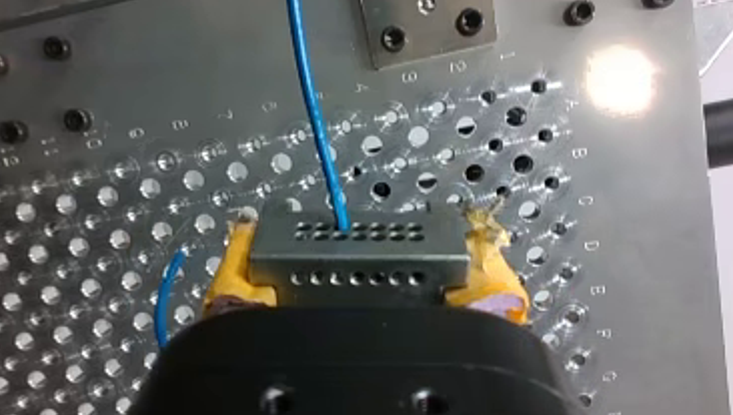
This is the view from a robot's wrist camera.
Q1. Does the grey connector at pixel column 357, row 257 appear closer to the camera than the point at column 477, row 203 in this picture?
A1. yes

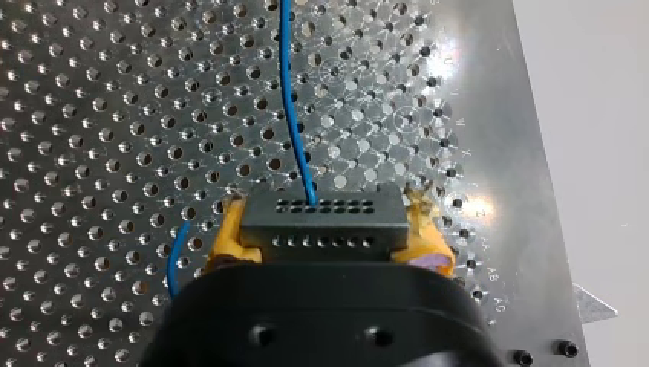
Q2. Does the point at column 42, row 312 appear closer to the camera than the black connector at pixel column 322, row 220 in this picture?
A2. no

